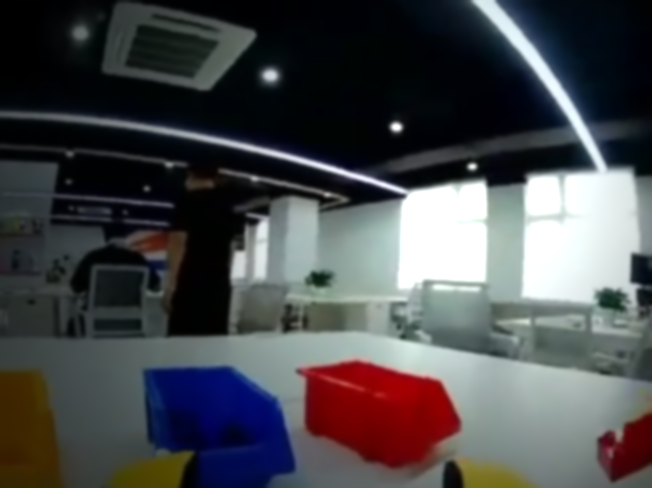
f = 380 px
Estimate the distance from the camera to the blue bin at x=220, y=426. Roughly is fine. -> 0.4 m
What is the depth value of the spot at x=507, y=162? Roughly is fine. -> 4.6 m
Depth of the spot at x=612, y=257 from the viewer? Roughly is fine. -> 3.6 m
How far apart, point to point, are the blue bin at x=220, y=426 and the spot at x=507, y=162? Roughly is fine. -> 5.2 m
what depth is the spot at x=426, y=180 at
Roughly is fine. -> 5.4 m
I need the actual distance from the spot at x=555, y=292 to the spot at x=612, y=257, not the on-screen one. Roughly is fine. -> 0.9 m
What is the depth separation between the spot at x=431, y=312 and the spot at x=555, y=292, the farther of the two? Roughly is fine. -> 1.8 m
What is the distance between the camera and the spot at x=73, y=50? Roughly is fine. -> 2.2 m
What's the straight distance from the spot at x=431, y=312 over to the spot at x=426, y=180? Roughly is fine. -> 3.6 m
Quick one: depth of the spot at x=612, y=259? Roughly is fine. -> 3.6 m
